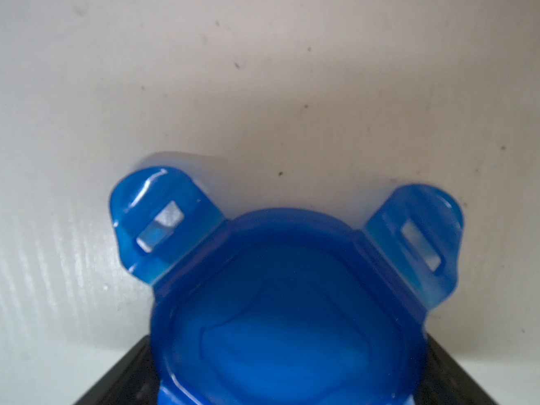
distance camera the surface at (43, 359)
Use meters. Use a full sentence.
The camera sees the surface at (43, 359) at a depth of 0.104 meters.
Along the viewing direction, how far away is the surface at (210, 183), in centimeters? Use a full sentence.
The surface at (210, 183) sits 8.4 centimeters from the camera.
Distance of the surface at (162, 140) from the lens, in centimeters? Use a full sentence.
The estimated depth of the surface at (162, 140) from the camera is 8.0 centimeters.
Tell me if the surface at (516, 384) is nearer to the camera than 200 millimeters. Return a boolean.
true
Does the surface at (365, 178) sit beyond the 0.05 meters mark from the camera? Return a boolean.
true
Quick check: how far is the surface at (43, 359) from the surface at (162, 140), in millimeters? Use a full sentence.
The segment joining the surface at (43, 359) and the surface at (162, 140) has a length of 89 millimeters.
